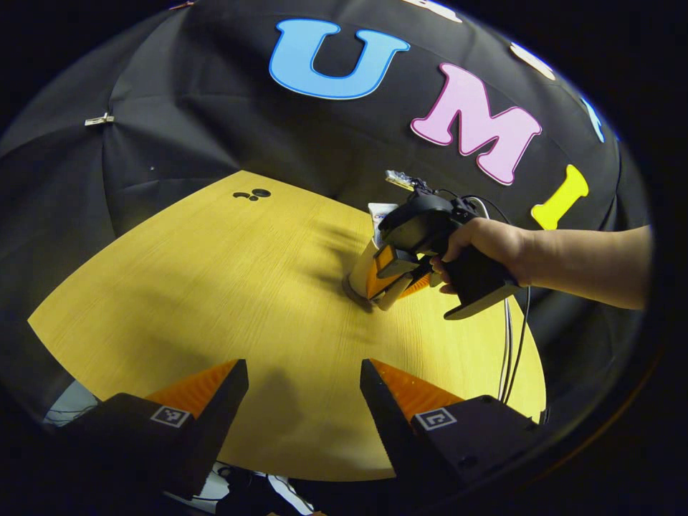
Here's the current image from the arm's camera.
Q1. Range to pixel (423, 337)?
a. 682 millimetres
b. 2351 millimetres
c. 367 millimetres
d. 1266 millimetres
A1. c

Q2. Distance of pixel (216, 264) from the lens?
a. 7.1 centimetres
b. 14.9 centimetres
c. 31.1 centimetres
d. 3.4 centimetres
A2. c

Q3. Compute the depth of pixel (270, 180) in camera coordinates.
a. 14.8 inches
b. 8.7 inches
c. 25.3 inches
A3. c

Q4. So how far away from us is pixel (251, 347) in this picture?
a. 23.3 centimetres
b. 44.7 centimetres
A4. a

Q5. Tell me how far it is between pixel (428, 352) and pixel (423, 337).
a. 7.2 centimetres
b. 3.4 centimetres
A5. b

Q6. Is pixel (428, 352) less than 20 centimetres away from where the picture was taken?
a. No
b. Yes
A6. a

